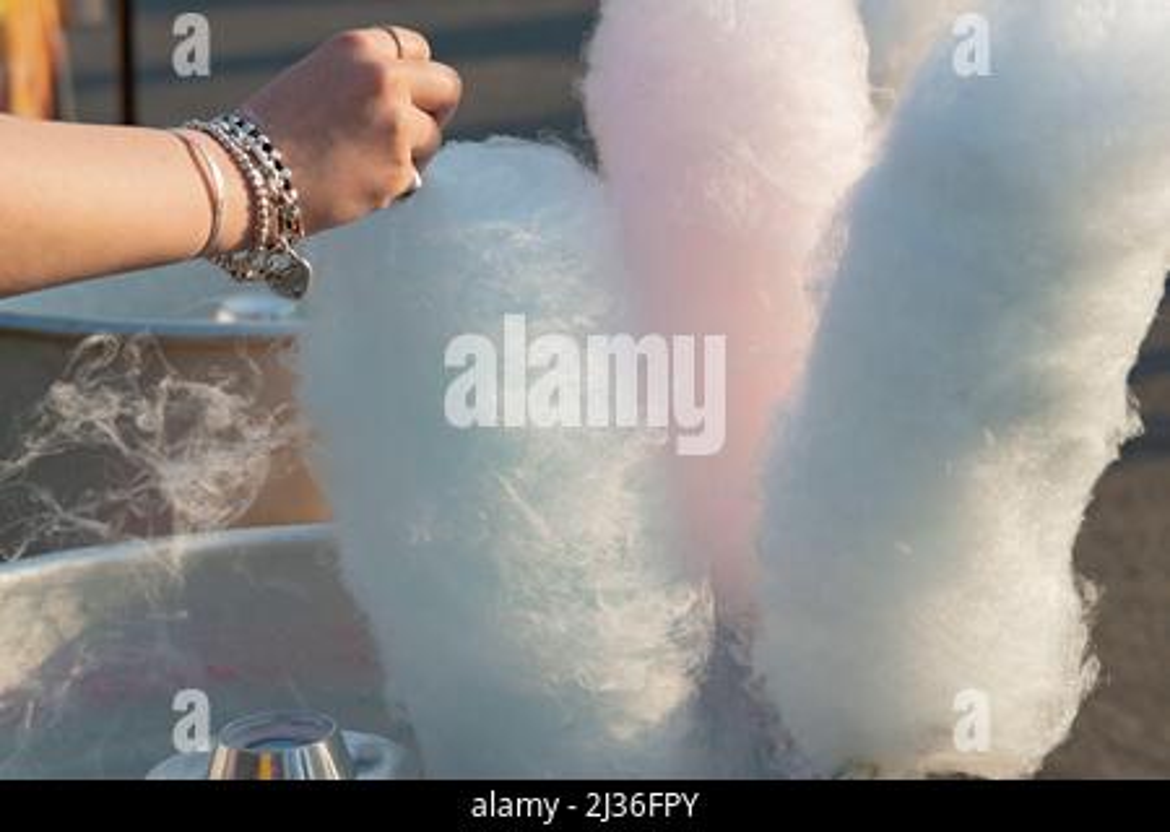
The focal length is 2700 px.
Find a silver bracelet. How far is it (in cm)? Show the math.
Position in the image: (266, 209)
Edges: (237, 115), (289, 297)
Size in pixels = sqrt((289 - 237)^2 + (297 - 115)^2) = 189 px
True size ≈ 8.2 cm
Depth = focal length * true size / size in pixels = 2700 * 8.2 / 189 = 117.1 cm
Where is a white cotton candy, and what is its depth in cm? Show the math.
Position in the image: (503, 510)
Edges: (430, 172), (570, 776)
Size in pixels = sqrt((570 - 430)^2 + (776 - 172)^2) = 620 px
True size ≈ 28.7 cm
Depth = focal length * true size / size in pixels = 2700 * 28.7 / 620 = 125.0 cm
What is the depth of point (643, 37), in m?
1.292
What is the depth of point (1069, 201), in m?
1.078
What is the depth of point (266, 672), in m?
1.500
